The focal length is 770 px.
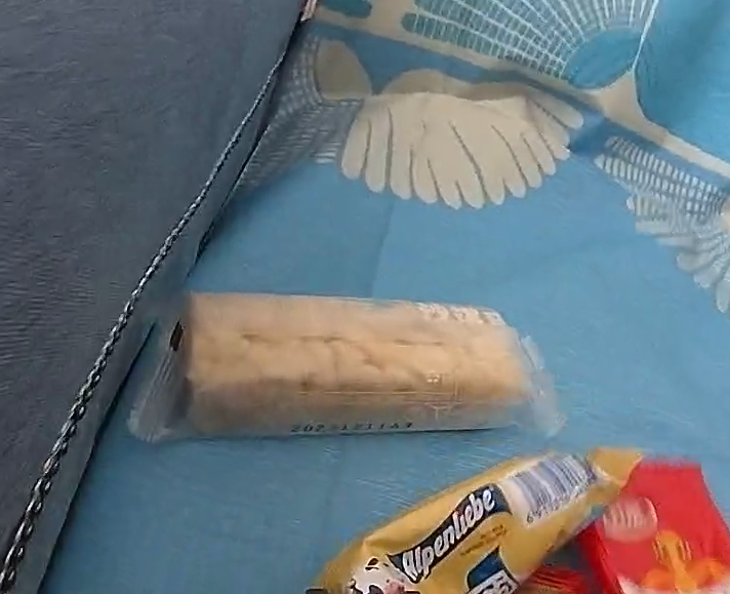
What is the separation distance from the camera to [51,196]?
0.400 feet

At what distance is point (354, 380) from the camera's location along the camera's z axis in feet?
0.734

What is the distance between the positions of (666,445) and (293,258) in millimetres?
166

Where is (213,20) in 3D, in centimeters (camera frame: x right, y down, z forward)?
(-4.4, -8.3, 21.2)

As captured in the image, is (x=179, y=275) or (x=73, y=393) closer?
(x=73, y=393)

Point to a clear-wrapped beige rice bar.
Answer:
(351, 366)

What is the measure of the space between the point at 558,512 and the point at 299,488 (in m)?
0.077

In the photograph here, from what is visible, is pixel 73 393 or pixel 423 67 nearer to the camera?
pixel 73 393

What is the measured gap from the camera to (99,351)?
18.2 centimetres

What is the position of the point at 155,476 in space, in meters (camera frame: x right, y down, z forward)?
(-0.060, 0.050, 0.207)

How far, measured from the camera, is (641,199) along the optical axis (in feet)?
1.459

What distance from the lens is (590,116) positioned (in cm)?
44.2

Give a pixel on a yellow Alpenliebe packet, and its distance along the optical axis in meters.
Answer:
(471, 529), 0.165 meters

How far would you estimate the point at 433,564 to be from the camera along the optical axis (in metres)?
0.157

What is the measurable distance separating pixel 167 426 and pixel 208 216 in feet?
0.353

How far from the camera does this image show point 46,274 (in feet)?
0.412

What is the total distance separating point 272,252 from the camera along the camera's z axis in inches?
12.08

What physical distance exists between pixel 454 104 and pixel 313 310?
22.2 centimetres

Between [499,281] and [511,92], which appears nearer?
[499,281]
